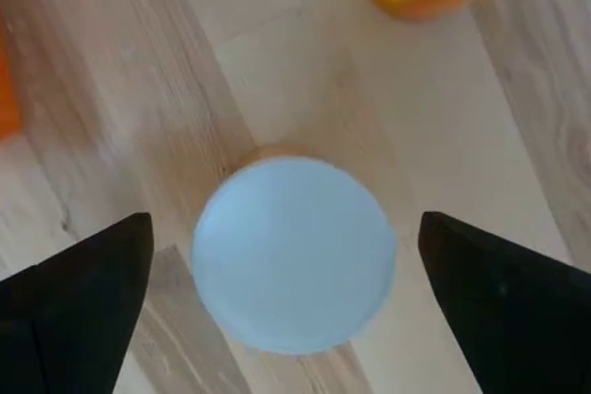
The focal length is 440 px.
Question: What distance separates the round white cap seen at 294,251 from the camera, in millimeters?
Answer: Depth: 94mm.

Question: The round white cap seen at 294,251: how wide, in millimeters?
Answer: Looks like 44mm.

